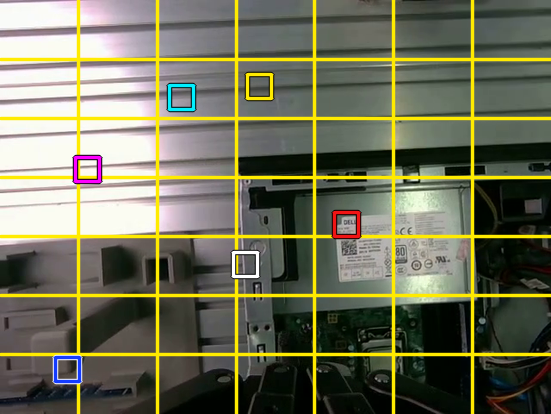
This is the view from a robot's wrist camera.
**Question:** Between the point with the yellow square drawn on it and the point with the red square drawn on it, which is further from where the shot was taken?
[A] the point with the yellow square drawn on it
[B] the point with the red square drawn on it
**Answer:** A

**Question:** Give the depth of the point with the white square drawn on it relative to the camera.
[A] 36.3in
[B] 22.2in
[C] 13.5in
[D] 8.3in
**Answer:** D

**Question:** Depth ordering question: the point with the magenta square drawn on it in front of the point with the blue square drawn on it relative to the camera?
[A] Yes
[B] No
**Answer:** B

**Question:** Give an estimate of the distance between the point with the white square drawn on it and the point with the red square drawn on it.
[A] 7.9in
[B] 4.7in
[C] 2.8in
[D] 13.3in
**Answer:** C

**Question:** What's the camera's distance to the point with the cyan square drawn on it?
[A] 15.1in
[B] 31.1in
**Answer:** A

